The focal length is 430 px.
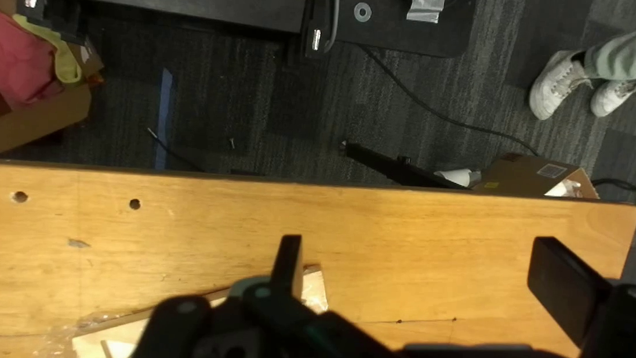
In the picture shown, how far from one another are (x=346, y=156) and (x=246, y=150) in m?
0.313

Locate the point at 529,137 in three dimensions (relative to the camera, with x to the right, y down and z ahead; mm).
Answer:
(747, -148, 1480)

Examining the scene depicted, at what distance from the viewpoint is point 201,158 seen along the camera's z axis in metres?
1.245

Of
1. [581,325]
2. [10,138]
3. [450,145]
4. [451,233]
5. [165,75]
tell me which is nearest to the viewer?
[581,325]

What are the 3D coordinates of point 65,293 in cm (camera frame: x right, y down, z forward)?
(-20.9, 9.5, 35.9)

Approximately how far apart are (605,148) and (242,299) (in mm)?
1831

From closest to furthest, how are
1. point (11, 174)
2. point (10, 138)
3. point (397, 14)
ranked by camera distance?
point (11, 174)
point (397, 14)
point (10, 138)

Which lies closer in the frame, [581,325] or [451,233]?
[581,325]

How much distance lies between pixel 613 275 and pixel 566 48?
1202mm

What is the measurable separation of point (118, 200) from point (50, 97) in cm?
84.0

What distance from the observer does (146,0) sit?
1.301ft

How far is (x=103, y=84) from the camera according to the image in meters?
1.150

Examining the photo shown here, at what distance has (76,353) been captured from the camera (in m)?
0.367

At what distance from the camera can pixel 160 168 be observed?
1.226 metres

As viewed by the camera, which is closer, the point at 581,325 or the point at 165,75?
the point at 581,325

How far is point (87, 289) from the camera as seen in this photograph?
36.2cm

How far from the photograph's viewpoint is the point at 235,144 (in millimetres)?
1257

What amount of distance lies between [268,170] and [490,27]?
85.0 centimetres

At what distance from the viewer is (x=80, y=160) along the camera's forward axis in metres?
1.178

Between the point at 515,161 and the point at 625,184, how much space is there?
612mm

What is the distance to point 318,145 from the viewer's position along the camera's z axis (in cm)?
131.4

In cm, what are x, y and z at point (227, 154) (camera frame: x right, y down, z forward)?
(-26.3, -7.2, 125.8)

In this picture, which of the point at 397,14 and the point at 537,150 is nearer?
the point at 397,14
